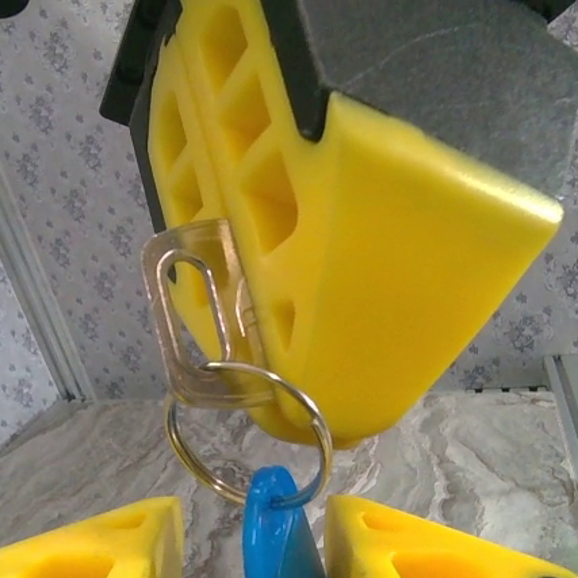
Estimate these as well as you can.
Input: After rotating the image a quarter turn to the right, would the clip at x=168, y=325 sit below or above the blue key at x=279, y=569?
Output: above
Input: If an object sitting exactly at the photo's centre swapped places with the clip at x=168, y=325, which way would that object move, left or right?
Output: left
